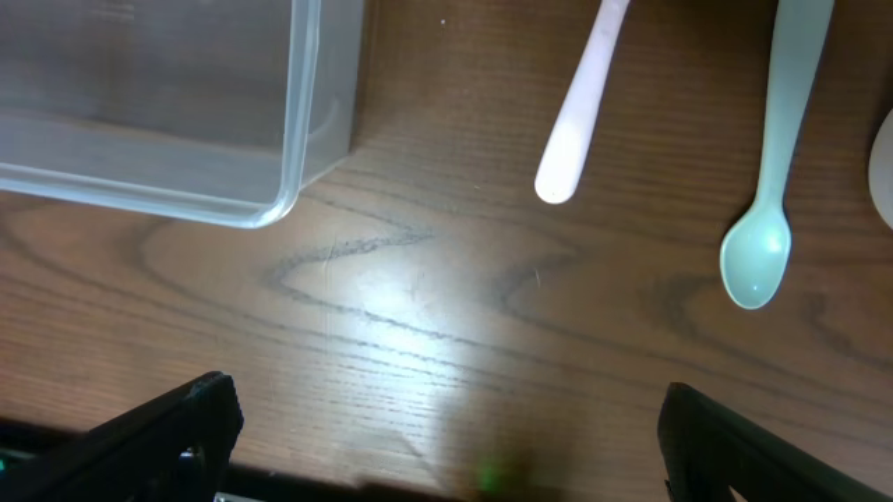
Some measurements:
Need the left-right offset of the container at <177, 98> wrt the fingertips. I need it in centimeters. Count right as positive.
-15.0
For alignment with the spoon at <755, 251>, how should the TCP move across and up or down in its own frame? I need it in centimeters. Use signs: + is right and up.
[16.2, -2.7]
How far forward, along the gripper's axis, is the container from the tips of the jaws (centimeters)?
19.3
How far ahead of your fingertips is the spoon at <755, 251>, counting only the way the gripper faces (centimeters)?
14.1
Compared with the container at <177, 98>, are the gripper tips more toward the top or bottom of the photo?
bottom
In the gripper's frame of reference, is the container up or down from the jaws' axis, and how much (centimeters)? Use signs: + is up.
4.3
